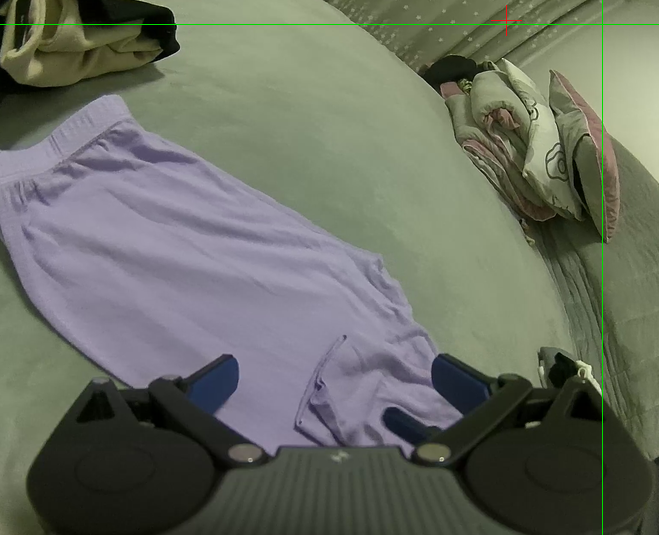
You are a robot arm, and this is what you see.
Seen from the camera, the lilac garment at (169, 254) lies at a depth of 16.9cm.
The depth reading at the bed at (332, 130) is 38.3cm.
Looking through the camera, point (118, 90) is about 19.7cm away.
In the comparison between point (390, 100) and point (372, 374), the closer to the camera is point (372, 374).
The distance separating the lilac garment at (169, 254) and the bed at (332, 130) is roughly 28.8cm.
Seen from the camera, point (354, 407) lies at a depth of 20.1cm.
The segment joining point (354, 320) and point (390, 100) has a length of 60.1cm.
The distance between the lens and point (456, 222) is 51.8cm.
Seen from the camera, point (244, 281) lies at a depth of 19.4cm.
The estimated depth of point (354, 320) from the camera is 24.0cm.
